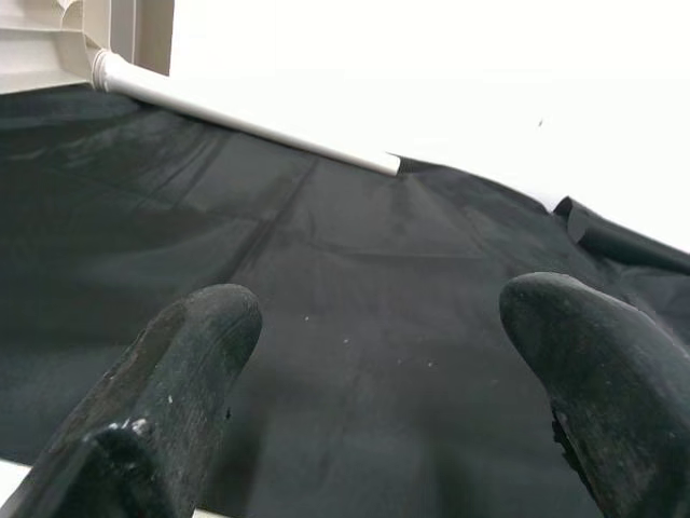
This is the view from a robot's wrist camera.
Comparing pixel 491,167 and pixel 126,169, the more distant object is pixel 491,167.
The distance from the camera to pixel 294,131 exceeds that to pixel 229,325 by four hundred fifty-eight millimetres.
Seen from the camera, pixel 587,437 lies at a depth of seventy-one millimetres.
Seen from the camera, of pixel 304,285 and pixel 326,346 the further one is pixel 304,285.
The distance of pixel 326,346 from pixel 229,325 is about one hundred thirty-four millimetres.
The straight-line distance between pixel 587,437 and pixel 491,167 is five hundred thirty-nine millimetres.
